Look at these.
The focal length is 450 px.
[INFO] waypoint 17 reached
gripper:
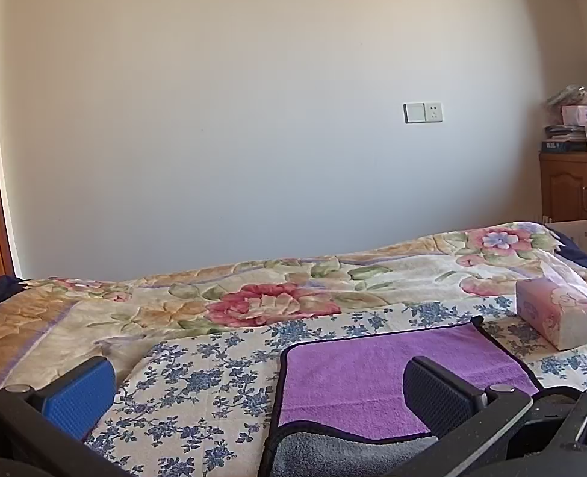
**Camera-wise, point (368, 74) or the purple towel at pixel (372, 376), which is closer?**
the purple towel at pixel (372, 376)

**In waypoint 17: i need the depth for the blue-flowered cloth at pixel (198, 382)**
0.53 m

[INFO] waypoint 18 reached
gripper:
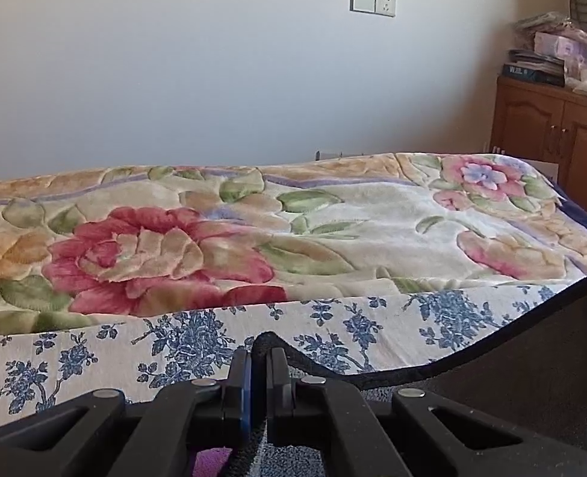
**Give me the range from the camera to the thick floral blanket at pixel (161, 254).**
0.50 m

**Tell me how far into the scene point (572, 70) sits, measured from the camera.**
1.29 m

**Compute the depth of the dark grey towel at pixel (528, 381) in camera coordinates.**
0.20 m

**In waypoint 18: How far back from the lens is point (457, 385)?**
0.22 m

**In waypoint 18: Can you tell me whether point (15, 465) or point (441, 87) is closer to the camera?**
point (15, 465)

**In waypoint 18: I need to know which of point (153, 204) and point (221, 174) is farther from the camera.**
point (221, 174)

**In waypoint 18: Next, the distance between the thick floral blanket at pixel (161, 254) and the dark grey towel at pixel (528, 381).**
0.41 m

